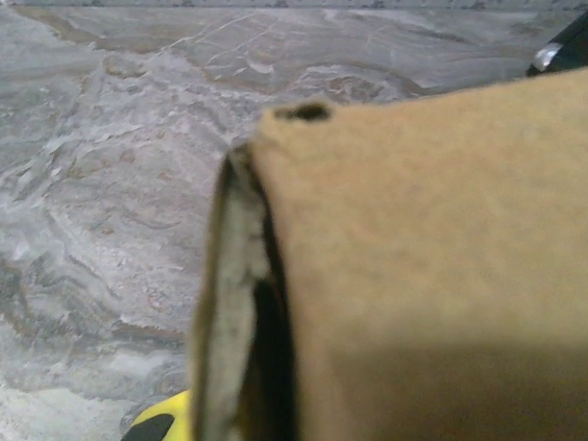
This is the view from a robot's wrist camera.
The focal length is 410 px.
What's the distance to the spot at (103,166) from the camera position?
Close to 35.2 cm.

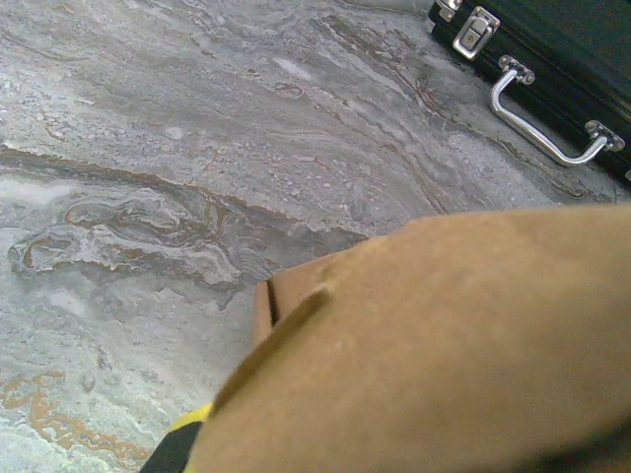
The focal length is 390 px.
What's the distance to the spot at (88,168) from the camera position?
Close to 20.8 cm.

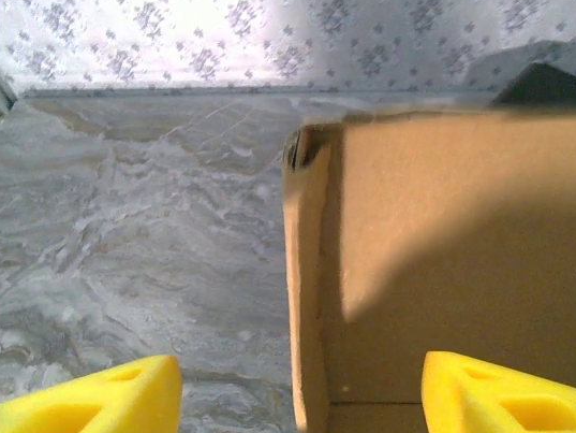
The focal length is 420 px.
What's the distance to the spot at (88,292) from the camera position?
Close to 42.4 cm.

